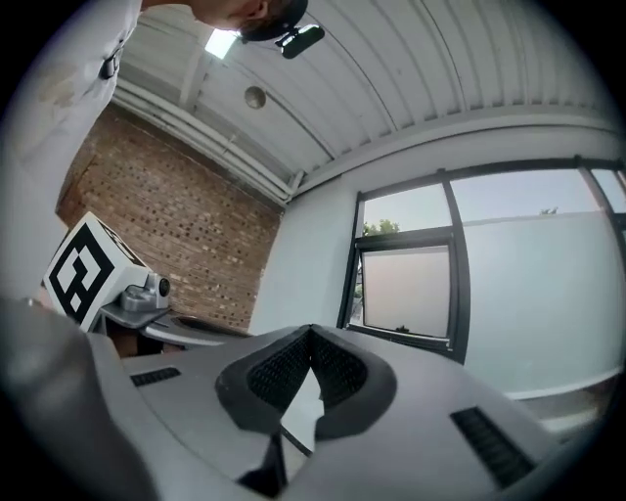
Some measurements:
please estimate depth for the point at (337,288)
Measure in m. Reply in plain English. It's about 1.25 metres away.
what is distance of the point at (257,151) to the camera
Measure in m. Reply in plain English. 1.69 metres or so.
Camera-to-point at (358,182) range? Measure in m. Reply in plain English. Maybe 1.58 metres.
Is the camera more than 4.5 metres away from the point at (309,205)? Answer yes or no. No.
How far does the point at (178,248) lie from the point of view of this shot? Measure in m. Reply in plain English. The point at (178,248) sits about 1.25 metres away.
